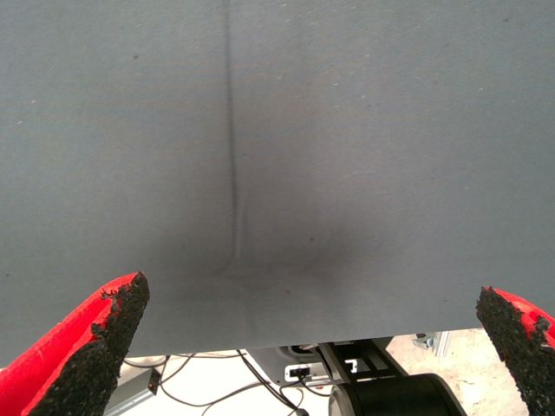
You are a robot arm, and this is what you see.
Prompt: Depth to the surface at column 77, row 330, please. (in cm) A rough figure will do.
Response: 7 centimetres.

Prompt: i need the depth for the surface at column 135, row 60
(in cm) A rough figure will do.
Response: 15 centimetres.

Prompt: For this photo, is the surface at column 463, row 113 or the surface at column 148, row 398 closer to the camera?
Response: The surface at column 463, row 113.

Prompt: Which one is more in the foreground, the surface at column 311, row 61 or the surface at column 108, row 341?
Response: The surface at column 108, row 341.

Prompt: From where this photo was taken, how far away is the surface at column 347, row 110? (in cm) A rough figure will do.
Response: 18 centimetres.

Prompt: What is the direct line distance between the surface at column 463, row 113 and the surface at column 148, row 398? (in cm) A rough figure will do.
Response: 131 centimetres.

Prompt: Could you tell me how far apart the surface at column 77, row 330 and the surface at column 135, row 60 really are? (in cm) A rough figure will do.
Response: 13 centimetres.

